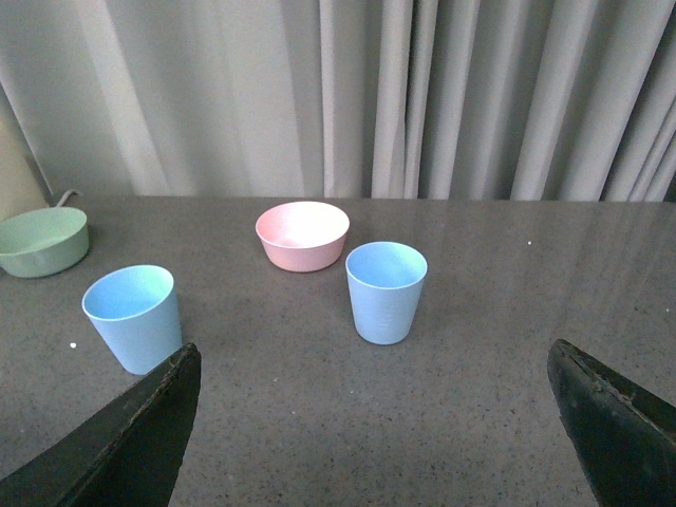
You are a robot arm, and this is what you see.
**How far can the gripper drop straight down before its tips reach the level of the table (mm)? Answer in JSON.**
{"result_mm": 233}

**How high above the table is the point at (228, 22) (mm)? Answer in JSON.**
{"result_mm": 262}

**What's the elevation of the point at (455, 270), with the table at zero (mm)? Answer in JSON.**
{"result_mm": 0}

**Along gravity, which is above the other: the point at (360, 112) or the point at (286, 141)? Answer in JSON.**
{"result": "point at (360, 112)"}

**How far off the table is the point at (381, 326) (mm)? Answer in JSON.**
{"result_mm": 30}

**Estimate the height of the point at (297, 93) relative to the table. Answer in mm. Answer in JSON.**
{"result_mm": 169}

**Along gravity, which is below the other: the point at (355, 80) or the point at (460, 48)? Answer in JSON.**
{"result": "point at (355, 80)"}

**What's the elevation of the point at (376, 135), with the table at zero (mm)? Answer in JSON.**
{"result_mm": 105}

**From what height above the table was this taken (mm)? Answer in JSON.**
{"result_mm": 307}

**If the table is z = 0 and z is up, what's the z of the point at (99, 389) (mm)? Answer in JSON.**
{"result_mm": 0}

